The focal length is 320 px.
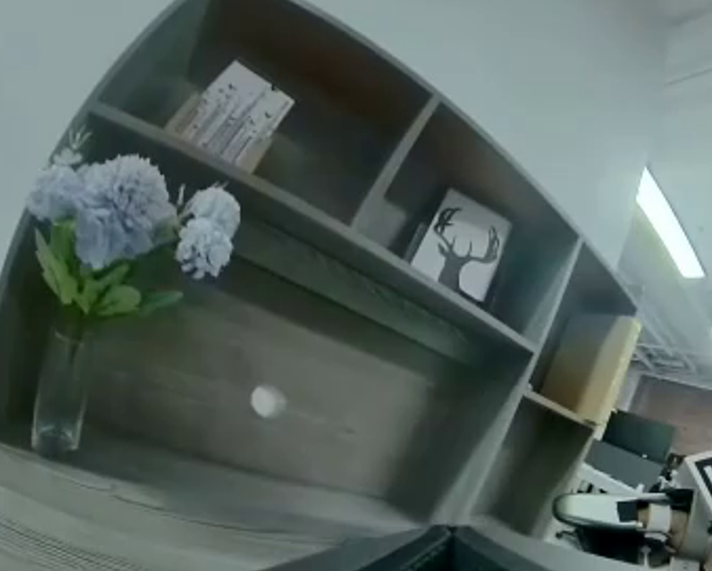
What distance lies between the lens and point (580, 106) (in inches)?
25.62

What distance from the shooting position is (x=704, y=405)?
2449 mm

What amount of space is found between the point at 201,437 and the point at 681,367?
536.9 centimetres

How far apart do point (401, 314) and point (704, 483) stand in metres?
0.43

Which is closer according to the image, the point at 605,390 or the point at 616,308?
the point at 605,390

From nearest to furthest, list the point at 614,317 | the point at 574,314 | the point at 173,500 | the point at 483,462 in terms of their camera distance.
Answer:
the point at 173,500
the point at 483,462
the point at 614,317
the point at 574,314

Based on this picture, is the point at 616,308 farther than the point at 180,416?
Yes

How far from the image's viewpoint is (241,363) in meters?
0.44

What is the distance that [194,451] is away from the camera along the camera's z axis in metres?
0.41

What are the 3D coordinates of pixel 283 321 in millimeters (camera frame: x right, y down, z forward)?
(-102, 48, 459)

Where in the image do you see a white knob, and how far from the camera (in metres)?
[268, 405], 0.446 metres

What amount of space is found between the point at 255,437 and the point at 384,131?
0.48 m

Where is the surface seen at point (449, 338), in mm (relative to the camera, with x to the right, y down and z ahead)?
(150, 82, 498)

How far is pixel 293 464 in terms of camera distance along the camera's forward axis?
44.3 centimetres

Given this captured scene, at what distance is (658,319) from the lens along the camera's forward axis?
2.78 m

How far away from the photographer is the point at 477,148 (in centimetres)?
41.6

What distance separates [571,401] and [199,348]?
2.118 feet

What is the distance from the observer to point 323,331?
0.47m
